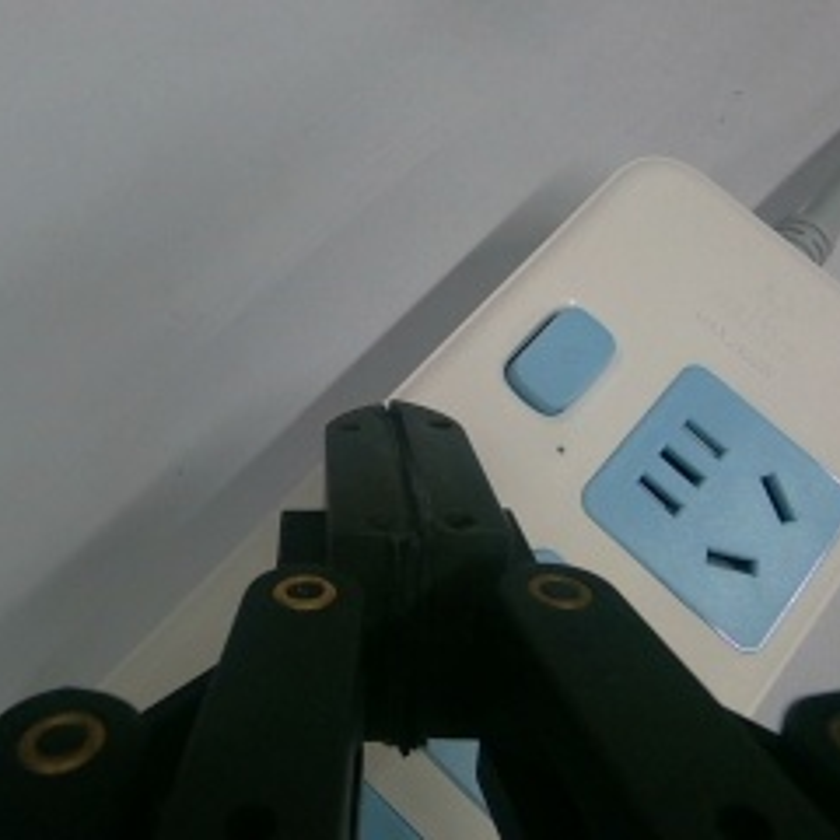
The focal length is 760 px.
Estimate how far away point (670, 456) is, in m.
0.118
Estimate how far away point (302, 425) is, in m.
0.145
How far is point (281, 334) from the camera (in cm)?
15.0
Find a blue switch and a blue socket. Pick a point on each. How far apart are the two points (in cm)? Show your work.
Blue switch: at (561, 358), depth: about 12.2 cm
Blue socket: at (719, 502), depth: about 11.7 cm
Difference in the image plane: about 3.2 cm
Depth difference = 12.2 - 11.7 = 0.5 cm
Total distance = sqrt(difference in the image plane^2 + depth difference^2) = sqrt(3.2^2 + 0.5^2) = 3.2 cm
